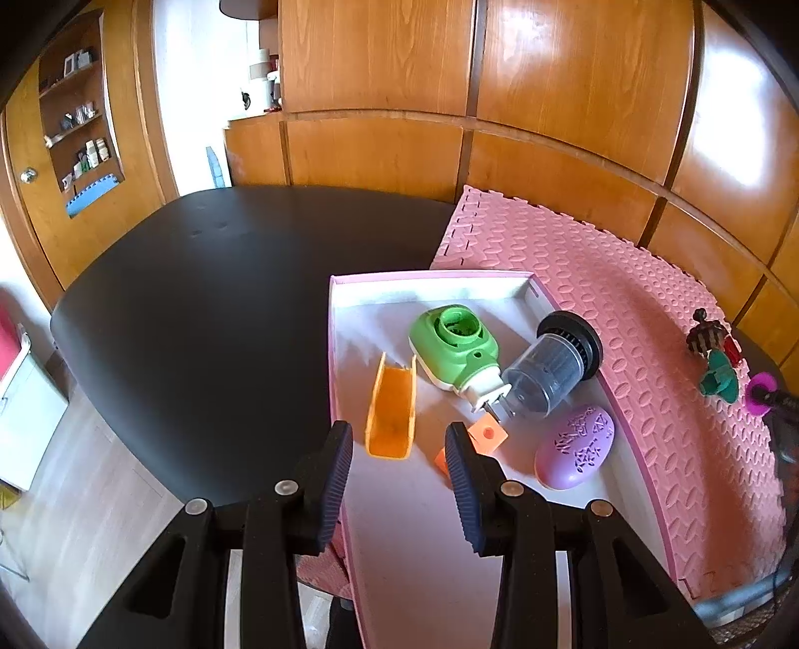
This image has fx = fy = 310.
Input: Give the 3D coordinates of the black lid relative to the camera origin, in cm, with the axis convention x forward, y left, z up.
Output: (18.3, -13.4, 0.2)
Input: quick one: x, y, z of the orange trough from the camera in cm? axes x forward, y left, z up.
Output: (17.1, 0.3, -3.6)
